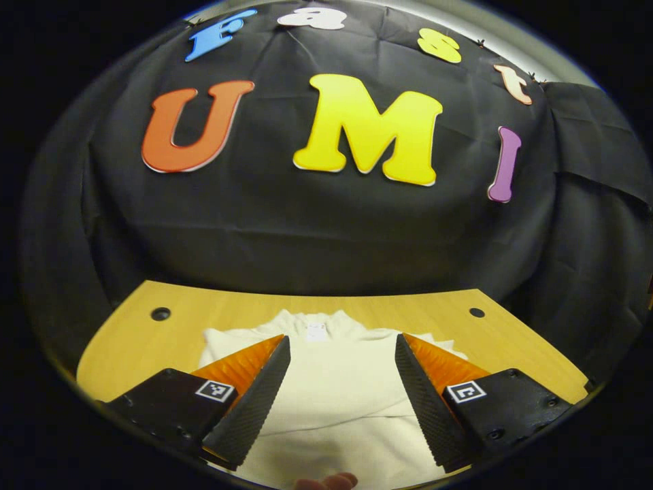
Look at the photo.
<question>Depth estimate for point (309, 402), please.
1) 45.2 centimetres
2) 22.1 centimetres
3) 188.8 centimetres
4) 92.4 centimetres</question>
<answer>2</answer>
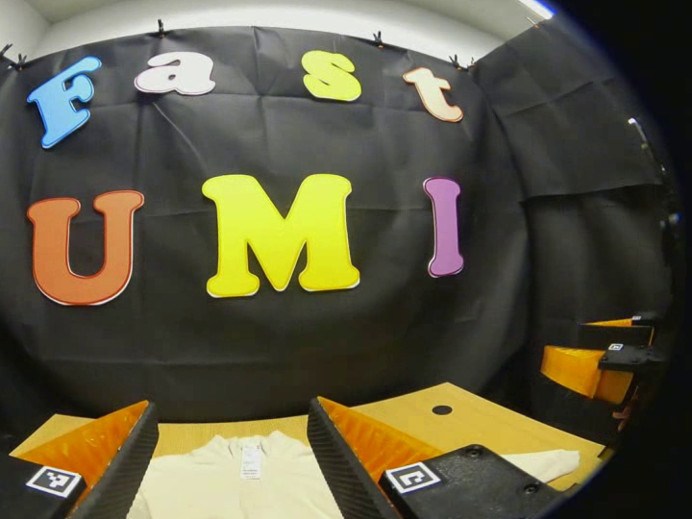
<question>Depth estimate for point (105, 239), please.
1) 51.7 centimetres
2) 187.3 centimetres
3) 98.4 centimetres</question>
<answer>1</answer>
